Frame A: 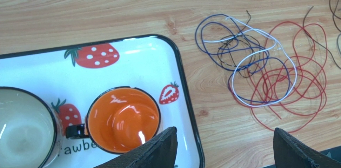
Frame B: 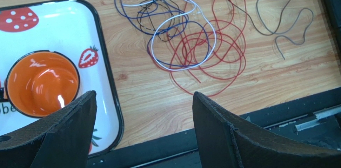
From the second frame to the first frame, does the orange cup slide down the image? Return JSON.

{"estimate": "yes"}

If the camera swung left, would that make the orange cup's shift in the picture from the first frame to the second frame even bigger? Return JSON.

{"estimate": "no"}

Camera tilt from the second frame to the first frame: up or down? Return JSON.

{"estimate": "up"}

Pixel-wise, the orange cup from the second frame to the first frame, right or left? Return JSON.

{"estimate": "right"}

